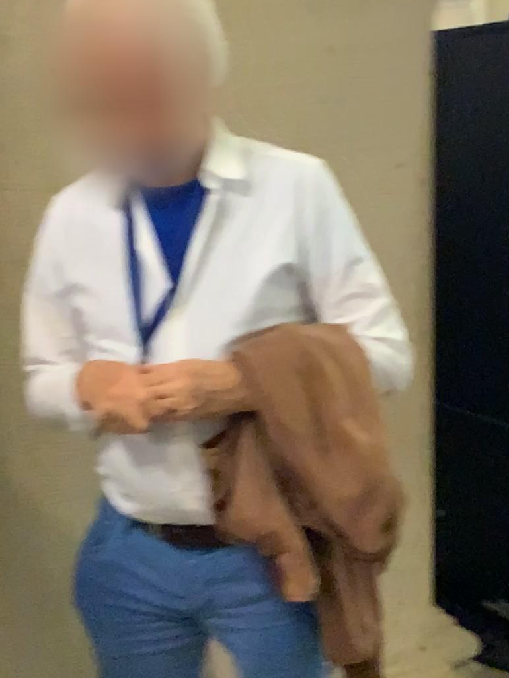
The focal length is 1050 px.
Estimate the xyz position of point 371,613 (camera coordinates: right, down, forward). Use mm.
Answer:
(166, 391, 1489)

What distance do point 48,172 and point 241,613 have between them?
90cm

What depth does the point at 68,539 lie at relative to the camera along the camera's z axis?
2111mm

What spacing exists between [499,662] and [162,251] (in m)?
2.00

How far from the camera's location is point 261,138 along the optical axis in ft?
6.81

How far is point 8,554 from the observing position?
2.02 metres

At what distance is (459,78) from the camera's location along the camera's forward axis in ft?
9.80

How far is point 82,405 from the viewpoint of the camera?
1466 mm

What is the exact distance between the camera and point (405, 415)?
2335 millimetres

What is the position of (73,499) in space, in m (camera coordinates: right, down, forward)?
(-0.36, 0.32, 2.10)

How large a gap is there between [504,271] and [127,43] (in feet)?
5.99

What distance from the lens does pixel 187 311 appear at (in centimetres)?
150

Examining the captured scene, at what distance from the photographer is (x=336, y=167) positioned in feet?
7.17

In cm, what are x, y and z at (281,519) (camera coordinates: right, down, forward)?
(4, 24, 139)

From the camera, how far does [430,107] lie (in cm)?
245
